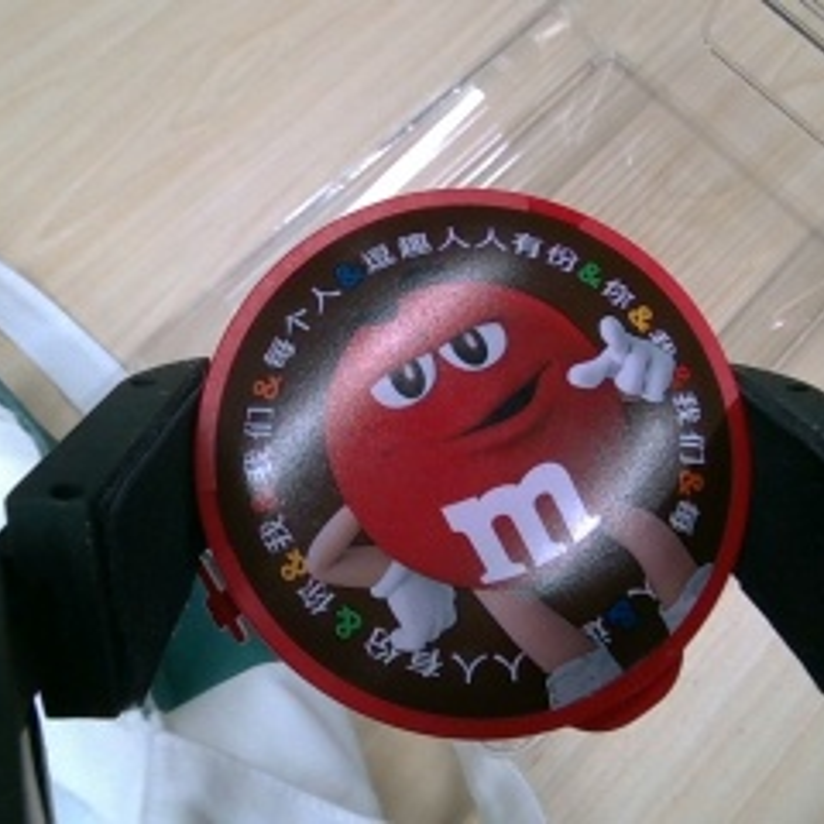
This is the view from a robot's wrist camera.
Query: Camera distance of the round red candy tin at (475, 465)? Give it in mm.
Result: Roughly 87 millimeters.
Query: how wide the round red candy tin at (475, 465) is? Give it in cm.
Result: That'd be about 6.6 centimeters.
